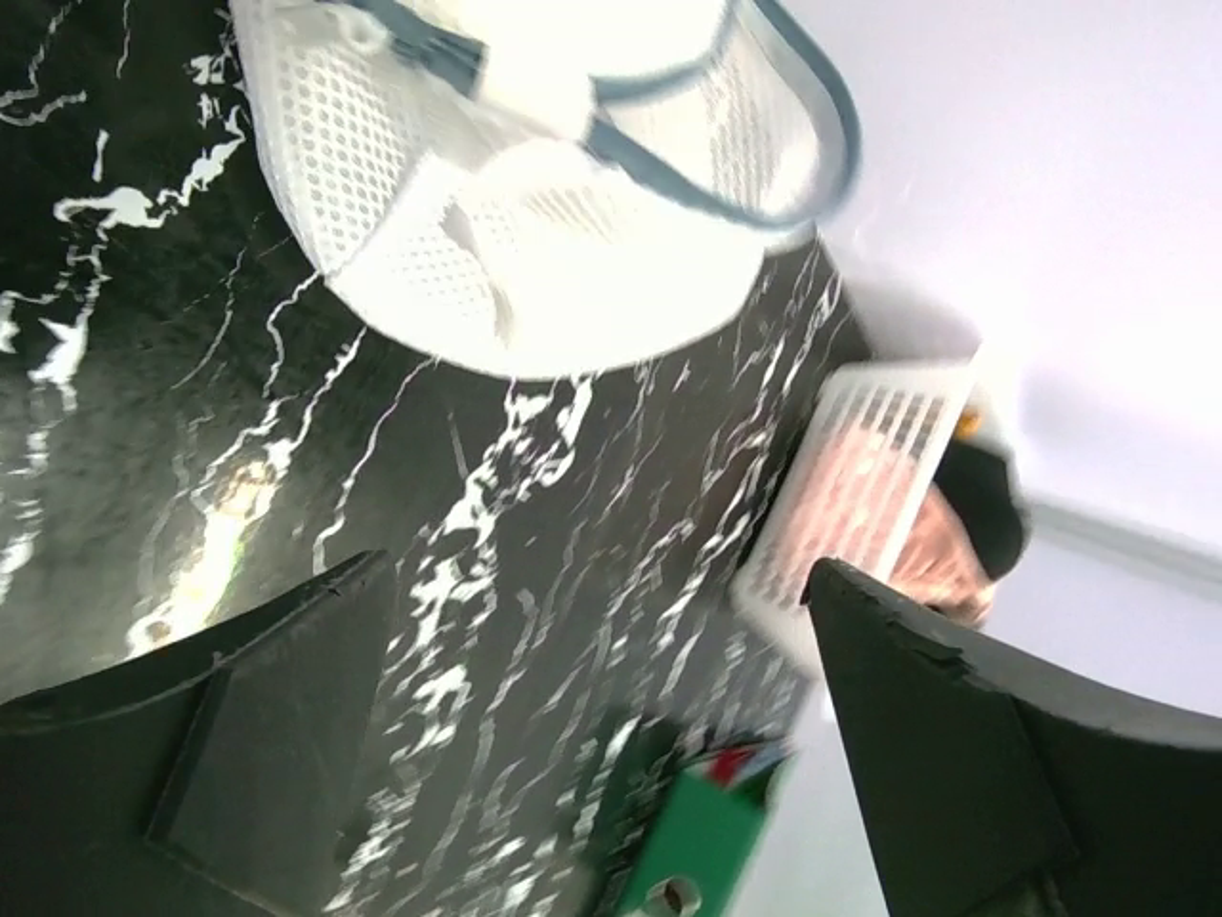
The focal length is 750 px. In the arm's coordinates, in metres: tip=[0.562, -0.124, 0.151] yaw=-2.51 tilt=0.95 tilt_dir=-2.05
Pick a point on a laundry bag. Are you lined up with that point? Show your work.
Laundry bag: at (638, 167)
Where the gripper would land if lowered straight down: (264, 394)
Gap right in the image ≈ 0.041 m
Gap up in the image ≈ 0.069 m
Image right, in the arm's axes = (cos(yaw), sin(yaw)) = (cos(-2.51), sin(-2.51)) = (-0.807, -0.590)
Image up, in the arm's axes = (-sin(yaw), cos(yaw)) = (0.590, -0.807)
Move = gap right × image right + gap up × image up = 0.041 × (-0.807, -0.590) + 0.069 × (0.590, -0.807) = (0.008, -0.080) m
Target = tip + move = (0.562, -0.124) + (0.008, -0.080) = (0.570, -0.204) m
Distance to move = √(0.008² + (-0.080)²) = 0.080 m
Lined up (within 0.02 m)? 0.080 ≥ 0.02, so no
